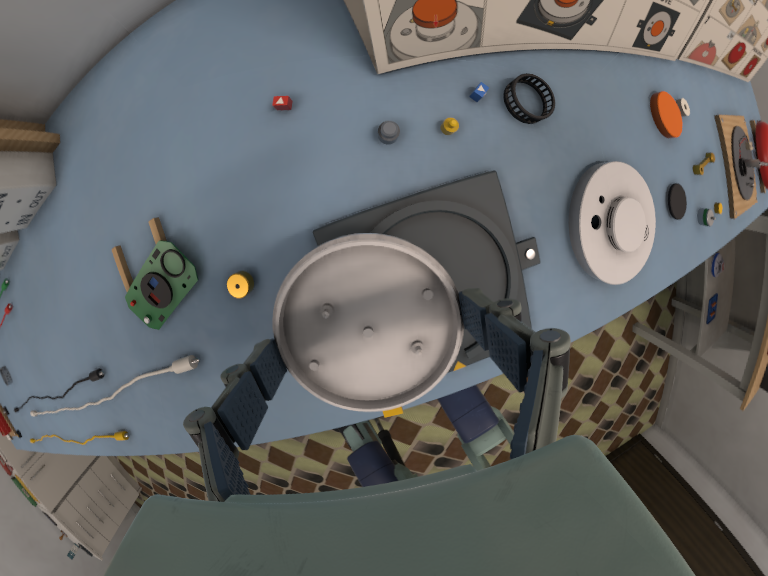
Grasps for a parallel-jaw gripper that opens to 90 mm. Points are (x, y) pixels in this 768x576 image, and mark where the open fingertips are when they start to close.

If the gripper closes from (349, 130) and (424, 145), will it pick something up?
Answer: Yes

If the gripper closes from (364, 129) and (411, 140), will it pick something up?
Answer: Yes

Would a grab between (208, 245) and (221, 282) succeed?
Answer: No

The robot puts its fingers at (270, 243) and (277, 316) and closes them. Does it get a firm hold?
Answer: No

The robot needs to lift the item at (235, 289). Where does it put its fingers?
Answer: [[230, 261], [255, 304]]

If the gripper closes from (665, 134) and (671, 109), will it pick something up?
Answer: No

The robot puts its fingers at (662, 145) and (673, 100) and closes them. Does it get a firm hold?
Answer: Yes

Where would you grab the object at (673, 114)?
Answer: [[653, 84], [673, 146]]

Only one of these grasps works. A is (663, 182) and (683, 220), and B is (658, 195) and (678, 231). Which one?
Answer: A

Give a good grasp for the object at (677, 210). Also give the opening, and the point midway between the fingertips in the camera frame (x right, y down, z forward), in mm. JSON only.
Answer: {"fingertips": [[673, 174], [674, 227]], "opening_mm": 65, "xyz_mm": [350, -105, 223]}

